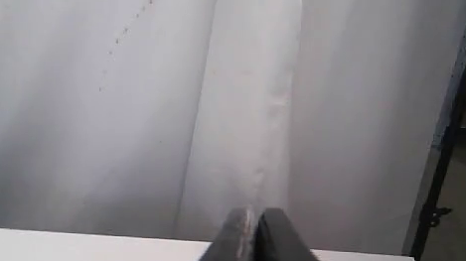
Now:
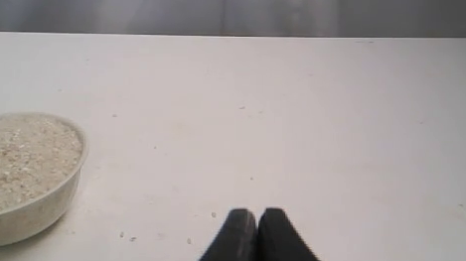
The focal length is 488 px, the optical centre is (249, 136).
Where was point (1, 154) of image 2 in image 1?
out of view
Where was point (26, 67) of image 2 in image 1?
out of view
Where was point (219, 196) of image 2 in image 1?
out of view
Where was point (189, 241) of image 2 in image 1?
out of view
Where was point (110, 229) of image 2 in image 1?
out of view
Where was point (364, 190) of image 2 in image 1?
out of view
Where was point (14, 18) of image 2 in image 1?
out of view
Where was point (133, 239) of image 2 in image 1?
out of view
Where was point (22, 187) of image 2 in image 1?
out of view
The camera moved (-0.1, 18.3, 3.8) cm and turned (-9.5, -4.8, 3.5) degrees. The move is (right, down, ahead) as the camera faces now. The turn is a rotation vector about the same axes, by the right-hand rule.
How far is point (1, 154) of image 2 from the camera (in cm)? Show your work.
Match in image 1: out of view, so can't triangulate
Estimated depth: about 34.8 cm
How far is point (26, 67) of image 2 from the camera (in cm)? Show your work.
Match in image 1: out of view, so can't triangulate
Estimated depth: about 59.1 cm
